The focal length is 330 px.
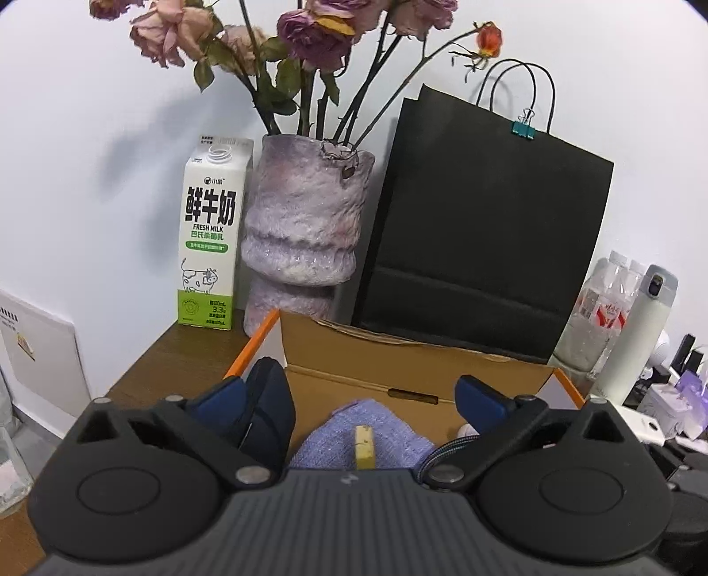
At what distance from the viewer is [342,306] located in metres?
0.444

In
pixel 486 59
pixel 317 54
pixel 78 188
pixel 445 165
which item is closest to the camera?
pixel 486 59

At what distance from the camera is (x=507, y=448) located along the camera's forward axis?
6.7 cm

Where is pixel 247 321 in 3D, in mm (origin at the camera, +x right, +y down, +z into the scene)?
(-127, 30, 390)

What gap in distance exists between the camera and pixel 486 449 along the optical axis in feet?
0.220

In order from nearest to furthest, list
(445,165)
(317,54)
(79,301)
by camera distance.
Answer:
(317,54) < (445,165) < (79,301)

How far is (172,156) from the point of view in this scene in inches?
16.08

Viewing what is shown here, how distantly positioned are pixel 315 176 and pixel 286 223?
0.053m

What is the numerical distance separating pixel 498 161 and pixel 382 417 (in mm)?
283

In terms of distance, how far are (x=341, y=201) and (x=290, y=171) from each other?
0.058 metres

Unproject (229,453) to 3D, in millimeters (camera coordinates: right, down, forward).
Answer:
(-28, 36, 66)

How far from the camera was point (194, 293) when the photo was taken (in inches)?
14.58

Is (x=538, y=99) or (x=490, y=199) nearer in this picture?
(x=490, y=199)

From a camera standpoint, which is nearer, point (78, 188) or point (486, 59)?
point (486, 59)

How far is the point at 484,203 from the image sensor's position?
323 millimetres

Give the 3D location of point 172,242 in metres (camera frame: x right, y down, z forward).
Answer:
(-0.277, -0.083, 0.454)

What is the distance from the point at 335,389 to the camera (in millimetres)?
340

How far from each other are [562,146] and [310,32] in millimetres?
291

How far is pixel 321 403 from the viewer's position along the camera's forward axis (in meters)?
0.316

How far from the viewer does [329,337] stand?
33.6 cm

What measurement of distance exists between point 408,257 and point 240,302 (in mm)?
225

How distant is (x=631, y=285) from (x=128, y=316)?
0.890 m

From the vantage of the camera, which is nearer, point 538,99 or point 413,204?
point 413,204
